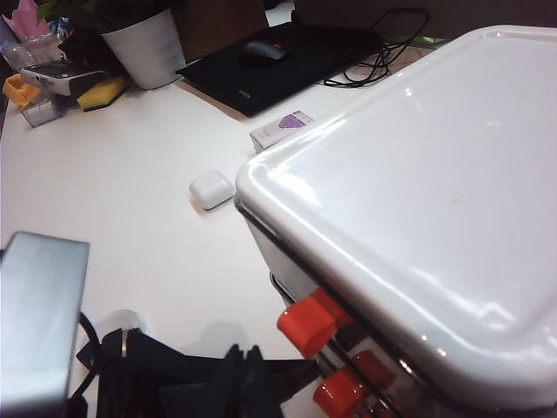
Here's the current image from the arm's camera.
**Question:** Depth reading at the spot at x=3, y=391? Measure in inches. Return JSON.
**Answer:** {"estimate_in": 3.4}

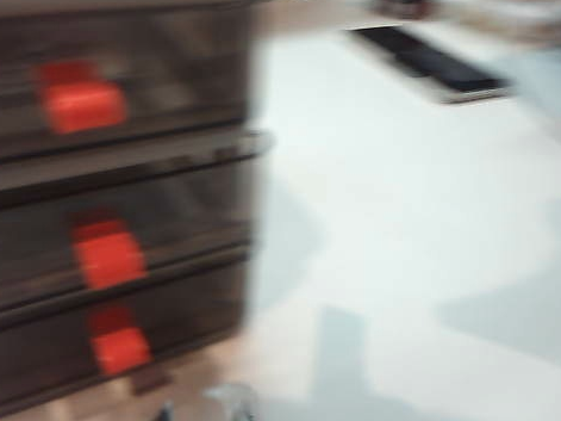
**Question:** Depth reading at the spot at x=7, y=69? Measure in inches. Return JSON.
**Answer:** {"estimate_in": 5.8}

